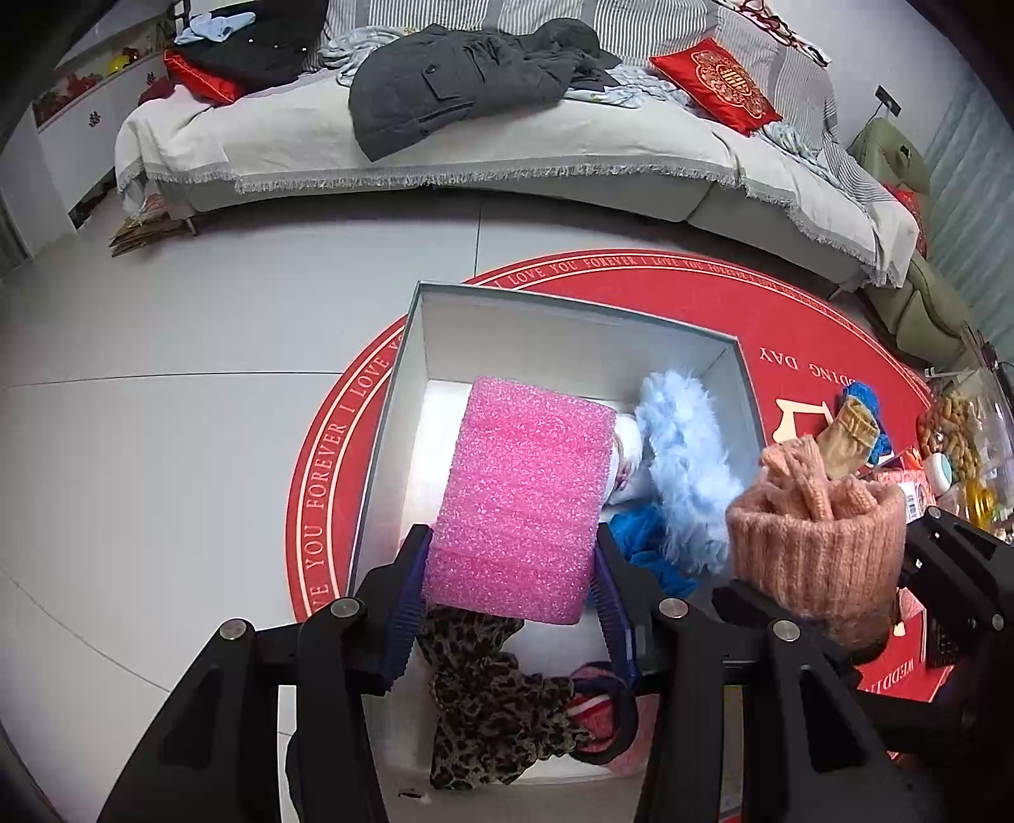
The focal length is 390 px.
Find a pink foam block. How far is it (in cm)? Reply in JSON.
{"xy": [512, 549], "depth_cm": 10.2}
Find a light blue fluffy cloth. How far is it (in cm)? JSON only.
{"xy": [695, 484], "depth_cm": 18.7}
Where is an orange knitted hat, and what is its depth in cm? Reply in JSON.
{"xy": [818, 544], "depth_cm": 7.8}
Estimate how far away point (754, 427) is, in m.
0.194
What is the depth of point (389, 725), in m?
0.179
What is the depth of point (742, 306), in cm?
38.9
